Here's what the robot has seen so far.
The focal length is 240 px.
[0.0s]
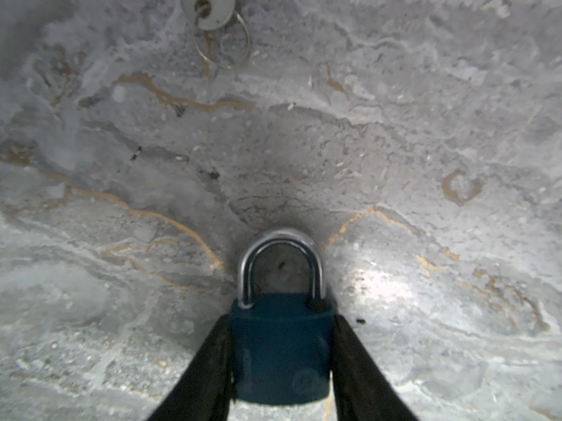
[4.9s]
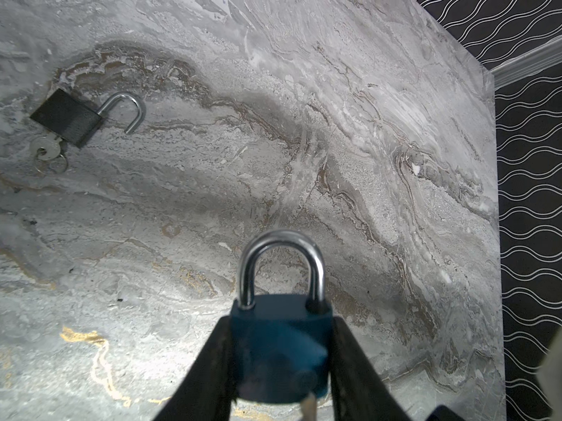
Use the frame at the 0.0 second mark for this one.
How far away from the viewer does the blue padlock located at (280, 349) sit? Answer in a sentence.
The blue padlock located at (280, 349) has a depth from the camera of 8.4cm.

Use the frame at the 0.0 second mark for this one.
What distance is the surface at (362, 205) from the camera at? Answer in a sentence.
The z-distance from the camera to the surface at (362, 205) is 8.7cm.

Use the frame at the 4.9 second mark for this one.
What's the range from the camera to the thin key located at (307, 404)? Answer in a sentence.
From the lens, the thin key located at (307, 404) is about 5.9cm away.

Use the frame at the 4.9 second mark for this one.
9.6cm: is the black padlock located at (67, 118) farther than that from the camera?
yes

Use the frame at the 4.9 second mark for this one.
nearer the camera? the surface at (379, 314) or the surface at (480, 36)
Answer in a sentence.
Of the surface at (379, 314) and the surface at (480, 36), the shallower in depth is the surface at (379, 314).

